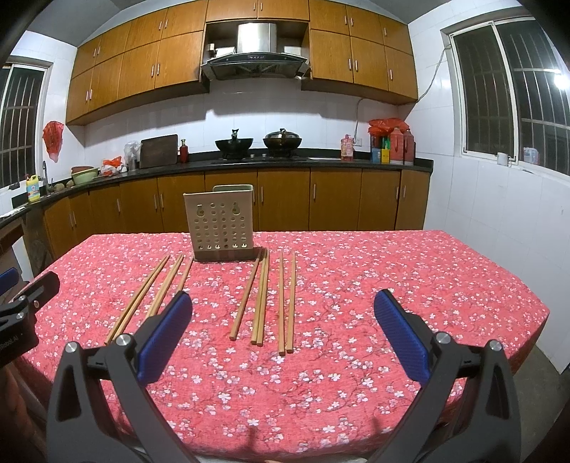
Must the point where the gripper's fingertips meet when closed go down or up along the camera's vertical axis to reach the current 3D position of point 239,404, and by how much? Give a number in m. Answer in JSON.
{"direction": "down", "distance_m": 0.130}

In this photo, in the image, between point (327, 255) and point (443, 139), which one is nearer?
point (327, 255)

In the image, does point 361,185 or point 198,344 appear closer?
point 198,344

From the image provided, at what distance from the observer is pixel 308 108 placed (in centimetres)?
187.8

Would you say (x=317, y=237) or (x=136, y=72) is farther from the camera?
(x=136, y=72)

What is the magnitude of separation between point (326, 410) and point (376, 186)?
1724 millimetres

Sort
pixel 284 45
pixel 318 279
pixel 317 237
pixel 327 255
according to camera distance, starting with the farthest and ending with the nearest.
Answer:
pixel 284 45 → pixel 317 237 → pixel 327 255 → pixel 318 279

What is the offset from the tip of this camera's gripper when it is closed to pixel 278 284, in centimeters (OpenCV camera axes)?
(-1.0, 5.1, 22.7)

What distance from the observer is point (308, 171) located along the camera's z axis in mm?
1532

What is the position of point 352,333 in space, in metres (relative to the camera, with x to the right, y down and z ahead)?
(0.088, 0.131, 0.252)

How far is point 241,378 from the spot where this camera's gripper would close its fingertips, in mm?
141

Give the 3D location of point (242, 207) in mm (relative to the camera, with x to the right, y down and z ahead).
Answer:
(-79, -47, 404)

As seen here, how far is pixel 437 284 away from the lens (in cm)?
33.7

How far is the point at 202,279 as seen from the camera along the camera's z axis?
37.0 cm

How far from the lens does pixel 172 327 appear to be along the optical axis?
0.276ft

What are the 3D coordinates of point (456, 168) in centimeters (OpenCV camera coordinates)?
(141.1, -52.4, 132.4)

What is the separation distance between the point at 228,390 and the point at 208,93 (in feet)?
7.35

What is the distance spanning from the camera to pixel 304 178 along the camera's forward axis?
1547mm

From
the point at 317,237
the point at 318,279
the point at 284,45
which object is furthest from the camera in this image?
the point at 284,45

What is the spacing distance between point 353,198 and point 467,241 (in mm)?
1027

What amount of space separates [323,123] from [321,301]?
2035mm

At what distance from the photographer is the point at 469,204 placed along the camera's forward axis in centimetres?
123.3

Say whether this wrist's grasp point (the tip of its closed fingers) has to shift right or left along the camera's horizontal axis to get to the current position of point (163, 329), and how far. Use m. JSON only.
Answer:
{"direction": "left", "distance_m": 0.052}

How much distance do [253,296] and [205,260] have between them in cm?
16.0

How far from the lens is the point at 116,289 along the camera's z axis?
0.31 m

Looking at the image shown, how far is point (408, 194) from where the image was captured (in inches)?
66.71

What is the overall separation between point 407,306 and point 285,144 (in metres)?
1.59
